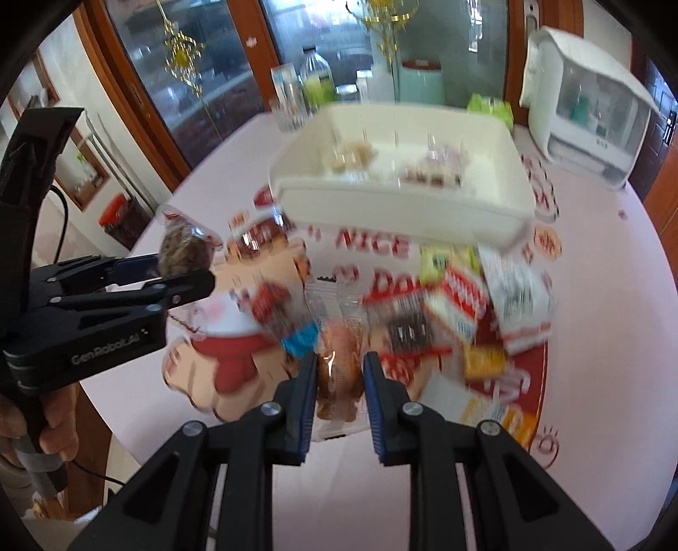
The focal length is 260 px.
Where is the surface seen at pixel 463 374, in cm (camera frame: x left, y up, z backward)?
(-11.8, -7.8, -21.8)

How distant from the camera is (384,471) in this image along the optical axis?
0.189 metres

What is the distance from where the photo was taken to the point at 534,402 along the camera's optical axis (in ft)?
0.612

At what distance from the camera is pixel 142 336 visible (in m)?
0.089

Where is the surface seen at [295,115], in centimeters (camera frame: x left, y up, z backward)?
(10.8, 43.4, -52.4)

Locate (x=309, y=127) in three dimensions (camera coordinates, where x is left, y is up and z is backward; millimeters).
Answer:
(48, 261, -350)

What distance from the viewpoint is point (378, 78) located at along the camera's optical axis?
0.416m

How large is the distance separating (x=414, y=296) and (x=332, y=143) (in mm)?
328

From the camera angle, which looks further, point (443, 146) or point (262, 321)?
point (443, 146)

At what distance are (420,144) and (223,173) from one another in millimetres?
410

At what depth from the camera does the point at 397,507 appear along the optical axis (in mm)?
169

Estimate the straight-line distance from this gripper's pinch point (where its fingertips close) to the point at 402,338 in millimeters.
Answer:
115

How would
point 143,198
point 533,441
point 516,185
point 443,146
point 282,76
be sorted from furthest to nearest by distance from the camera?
point 143,198
point 282,76
point 443,146
point 516,185
point 533,441

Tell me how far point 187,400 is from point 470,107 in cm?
70.6

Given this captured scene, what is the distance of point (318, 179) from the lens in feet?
0.843

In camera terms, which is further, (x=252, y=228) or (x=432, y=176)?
(x=252, y=228)

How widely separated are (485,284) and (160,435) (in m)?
0.421

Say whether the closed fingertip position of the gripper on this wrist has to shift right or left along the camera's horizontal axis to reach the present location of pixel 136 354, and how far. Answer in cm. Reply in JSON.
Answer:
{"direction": "left", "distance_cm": 9.5}

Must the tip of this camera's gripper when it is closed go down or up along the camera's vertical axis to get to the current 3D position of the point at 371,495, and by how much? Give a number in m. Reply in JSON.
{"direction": "down", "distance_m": 0.147}

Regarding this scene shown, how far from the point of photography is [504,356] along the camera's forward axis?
0.200m

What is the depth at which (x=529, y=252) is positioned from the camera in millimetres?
267

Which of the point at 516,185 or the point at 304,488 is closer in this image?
the point at 304,488

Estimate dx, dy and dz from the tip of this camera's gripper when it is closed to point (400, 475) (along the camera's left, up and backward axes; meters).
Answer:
(-0.053, -0.128, -0.055)

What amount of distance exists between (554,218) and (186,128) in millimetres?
1579

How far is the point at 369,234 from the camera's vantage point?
31.9 centimetres

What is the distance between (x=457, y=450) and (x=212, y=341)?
0.967ft

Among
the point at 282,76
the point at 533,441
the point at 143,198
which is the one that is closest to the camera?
the point at 533,441
